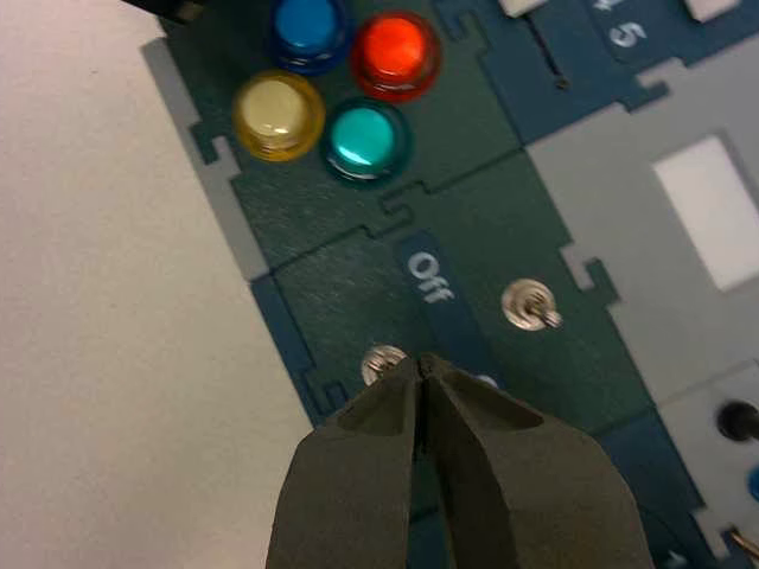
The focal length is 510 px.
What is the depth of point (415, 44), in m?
0.172
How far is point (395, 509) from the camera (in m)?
0.070
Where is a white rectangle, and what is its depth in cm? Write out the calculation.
Location: (720, 213)
Opposite edges: (683, 149), (752, 277)
Size in pixels = √((752 - 683)² + (277 - 149)²) = 145 px
True size ≈ 5.0 cm
Depth = focal length × true size / size in pixels = 510 × 5.0 / 145 = 17.6 cm
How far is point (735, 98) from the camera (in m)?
0.173
